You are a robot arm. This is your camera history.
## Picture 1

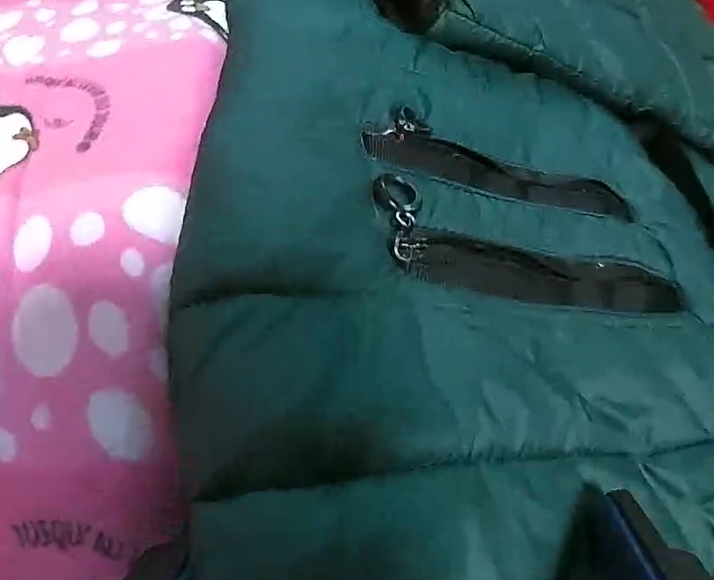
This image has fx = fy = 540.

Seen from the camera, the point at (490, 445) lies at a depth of 0.11 m.
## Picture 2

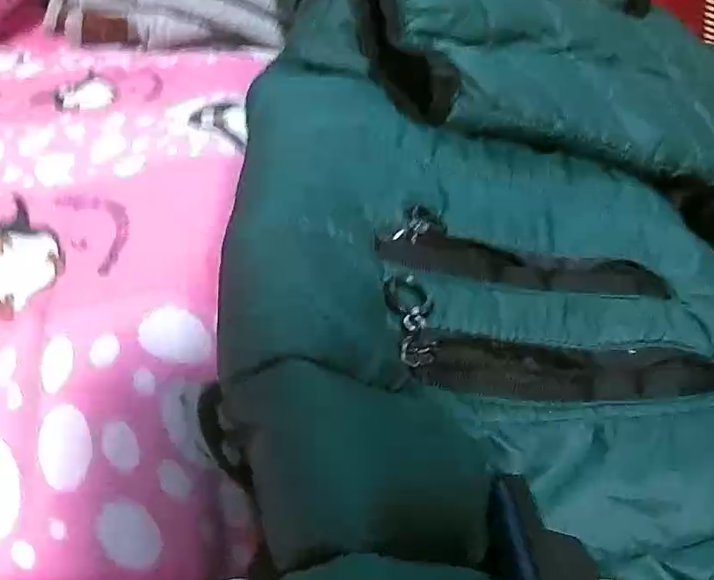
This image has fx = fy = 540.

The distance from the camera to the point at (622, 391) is 0.14 m.
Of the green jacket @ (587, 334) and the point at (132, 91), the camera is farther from the point at (132, 91).
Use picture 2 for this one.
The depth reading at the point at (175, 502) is 0.11 m.
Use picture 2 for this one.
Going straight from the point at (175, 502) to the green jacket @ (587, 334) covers 0.12 m.
